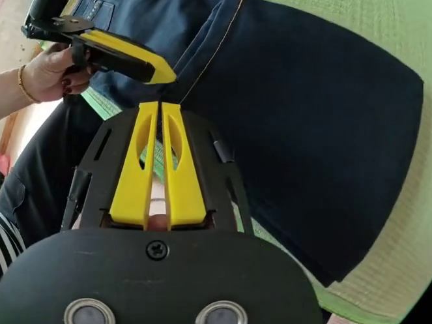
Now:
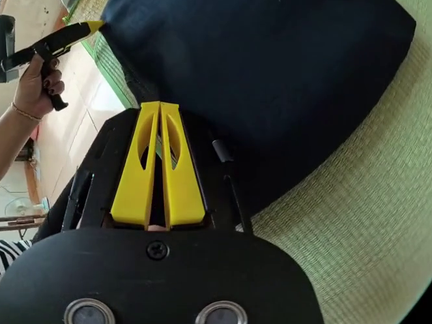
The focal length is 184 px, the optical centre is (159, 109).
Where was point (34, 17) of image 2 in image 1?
[11, 52]
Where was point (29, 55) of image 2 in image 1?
moved
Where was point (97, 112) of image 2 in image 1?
hidden
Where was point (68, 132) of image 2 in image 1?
hidden
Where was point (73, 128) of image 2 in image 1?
hidden
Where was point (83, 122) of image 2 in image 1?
hidden
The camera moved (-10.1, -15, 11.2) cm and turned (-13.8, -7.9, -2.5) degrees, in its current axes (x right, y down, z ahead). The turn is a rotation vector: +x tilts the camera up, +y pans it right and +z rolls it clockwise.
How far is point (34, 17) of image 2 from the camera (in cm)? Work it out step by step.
Same point in image 1: (11, 52)
Lens distortion: too large to triangulate
Estimated depth ~ 197.2 cm
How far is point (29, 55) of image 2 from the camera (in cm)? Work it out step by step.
Same point in image 1: it moved, so can't triangulate
Estimated depth ~ 23.5 cm
